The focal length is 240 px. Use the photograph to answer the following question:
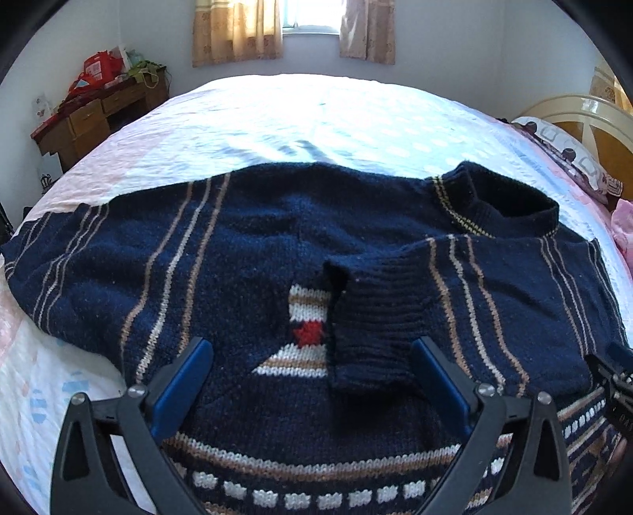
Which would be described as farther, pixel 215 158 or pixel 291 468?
pixel 215 158

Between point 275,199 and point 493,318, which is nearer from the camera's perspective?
point 493,318

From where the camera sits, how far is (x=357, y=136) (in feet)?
0.983

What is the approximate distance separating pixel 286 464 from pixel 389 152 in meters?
0.323

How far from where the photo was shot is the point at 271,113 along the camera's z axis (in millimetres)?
367

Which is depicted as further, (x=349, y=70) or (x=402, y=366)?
(x=349, y=70)

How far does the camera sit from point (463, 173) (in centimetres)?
17.2

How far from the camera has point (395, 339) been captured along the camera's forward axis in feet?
0.356

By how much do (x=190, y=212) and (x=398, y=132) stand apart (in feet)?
1.087

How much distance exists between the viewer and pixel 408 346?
0.107 metres

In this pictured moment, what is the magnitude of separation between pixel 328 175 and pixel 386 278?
0.105m

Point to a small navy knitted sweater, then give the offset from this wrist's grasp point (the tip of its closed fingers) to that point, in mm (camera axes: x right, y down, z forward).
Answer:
[245, 246], offset (-41, -51, 25)

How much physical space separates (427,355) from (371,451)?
0.161 ft

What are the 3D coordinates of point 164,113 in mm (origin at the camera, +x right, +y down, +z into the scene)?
(-382, -418, 460)

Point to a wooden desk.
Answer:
(99, 115)

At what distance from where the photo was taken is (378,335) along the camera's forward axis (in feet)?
0.358

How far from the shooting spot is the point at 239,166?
0.789ft

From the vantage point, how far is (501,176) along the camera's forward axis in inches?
6.81

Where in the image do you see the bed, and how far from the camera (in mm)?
(317, 119), 343 mm

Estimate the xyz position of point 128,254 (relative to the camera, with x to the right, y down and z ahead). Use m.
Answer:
(-0.138, -0.013, 0.150)
